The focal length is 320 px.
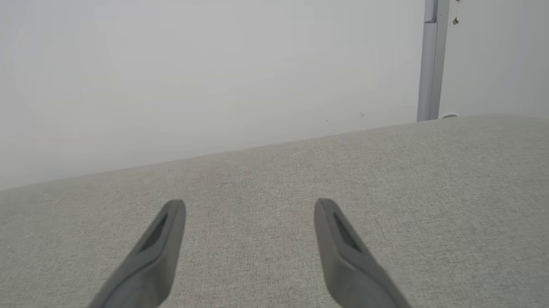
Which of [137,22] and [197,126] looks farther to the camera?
[197,126]

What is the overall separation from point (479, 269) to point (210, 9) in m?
0.502

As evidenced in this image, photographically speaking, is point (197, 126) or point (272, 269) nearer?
point (272, 269)

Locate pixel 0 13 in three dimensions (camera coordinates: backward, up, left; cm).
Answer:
(-49.2, 24.3, 46.8)

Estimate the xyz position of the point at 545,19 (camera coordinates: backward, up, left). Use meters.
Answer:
(-0.634, 0.254, -0.510)

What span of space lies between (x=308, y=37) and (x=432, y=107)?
312 mm

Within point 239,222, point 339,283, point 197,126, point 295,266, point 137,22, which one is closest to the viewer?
point 339,283

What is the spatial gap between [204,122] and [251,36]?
0.604ft

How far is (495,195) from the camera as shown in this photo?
1.006ft

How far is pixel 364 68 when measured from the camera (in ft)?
1.969

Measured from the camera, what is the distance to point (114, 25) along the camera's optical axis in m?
0.522

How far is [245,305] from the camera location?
9.32 inches

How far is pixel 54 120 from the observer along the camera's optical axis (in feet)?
1.937

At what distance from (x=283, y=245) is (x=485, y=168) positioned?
0.226 m

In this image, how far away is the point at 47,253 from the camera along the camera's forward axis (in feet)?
1.037

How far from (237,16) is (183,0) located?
0.094 meters

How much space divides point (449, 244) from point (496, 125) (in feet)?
0.814

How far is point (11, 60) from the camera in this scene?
0.530 meters

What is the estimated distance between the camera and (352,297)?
7.8cm

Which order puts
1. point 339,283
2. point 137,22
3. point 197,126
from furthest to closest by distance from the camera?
point 197,126 → point 137,22 → point 339,283

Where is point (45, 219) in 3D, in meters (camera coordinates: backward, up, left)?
(-0.376, -0.083, 0.289)

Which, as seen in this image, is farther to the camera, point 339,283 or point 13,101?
point 13,101

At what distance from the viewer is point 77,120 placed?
59.4cm
